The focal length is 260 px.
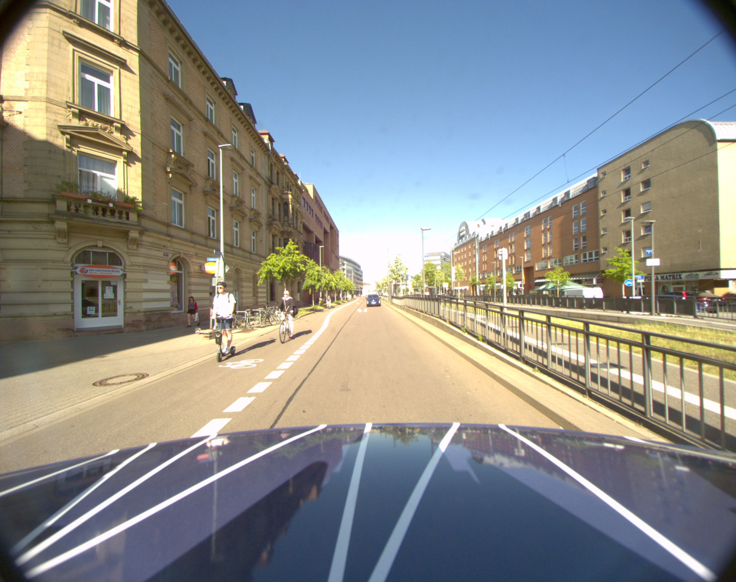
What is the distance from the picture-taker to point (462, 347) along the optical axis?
279 inches

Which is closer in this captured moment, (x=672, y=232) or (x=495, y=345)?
(x=495, y=345)

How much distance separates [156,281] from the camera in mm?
12460

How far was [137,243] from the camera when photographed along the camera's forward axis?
37.7 ft

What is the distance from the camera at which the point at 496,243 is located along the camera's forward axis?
236 ft

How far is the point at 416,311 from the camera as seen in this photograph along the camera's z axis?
15.8 m

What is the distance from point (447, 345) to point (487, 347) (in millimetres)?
1512

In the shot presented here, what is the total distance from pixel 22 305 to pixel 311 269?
2230 centimetres

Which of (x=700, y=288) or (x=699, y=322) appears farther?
(x=700, y=288)

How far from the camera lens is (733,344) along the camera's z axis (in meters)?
7.68

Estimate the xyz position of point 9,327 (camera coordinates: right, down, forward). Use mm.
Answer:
(-13142, 1220, 9446)

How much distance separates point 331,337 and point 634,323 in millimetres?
13232

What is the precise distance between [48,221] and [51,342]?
4.42 m

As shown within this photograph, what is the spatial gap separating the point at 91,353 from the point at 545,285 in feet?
174

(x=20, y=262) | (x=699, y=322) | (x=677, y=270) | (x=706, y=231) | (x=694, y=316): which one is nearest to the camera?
(x=20, y=262)

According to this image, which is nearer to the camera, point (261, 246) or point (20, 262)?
point (20, 262)

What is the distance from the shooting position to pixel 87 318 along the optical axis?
12.6 m

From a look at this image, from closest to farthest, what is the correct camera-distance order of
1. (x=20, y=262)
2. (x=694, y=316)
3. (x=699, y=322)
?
(x=20, y=262), (x=699, y=322), (x=694, y=316)

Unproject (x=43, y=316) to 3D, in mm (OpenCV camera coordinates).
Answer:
(-12195, 826, 9666)

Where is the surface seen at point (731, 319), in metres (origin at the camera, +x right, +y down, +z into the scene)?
(15.74, 1.12, 11.23)

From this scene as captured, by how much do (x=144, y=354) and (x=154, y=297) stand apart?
5645 mm

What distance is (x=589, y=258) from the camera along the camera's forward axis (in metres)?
40.9

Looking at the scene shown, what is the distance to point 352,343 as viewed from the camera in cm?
889
